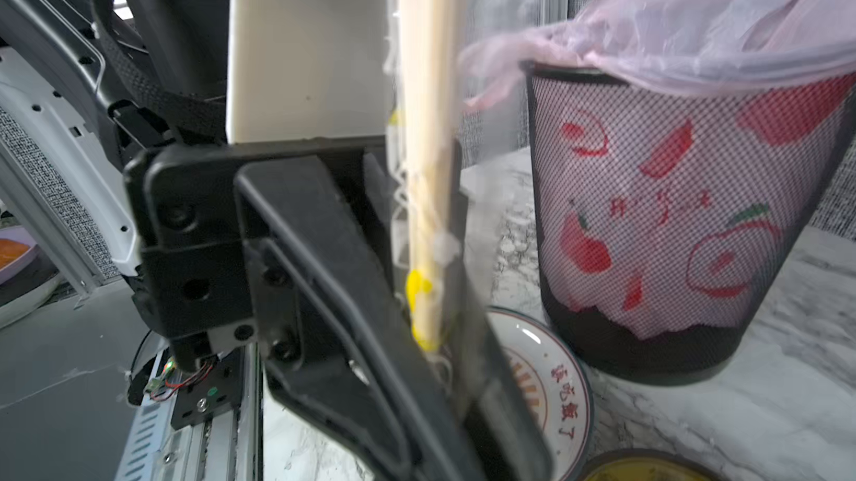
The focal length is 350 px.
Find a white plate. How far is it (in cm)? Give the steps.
Location: (546, 368)
Endpoints: (525, 316), (580, 469)
Apparent span = √((580 − 525)² + (469 − 316)²) = 163 px
Actual span ≈ 14.7 cm
Depth = focal length × actual span / apparent span = 350 × 14.7 / 163 = 31.6 cm
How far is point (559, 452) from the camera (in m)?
0.283
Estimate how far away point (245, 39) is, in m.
0.085
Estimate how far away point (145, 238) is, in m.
0.086
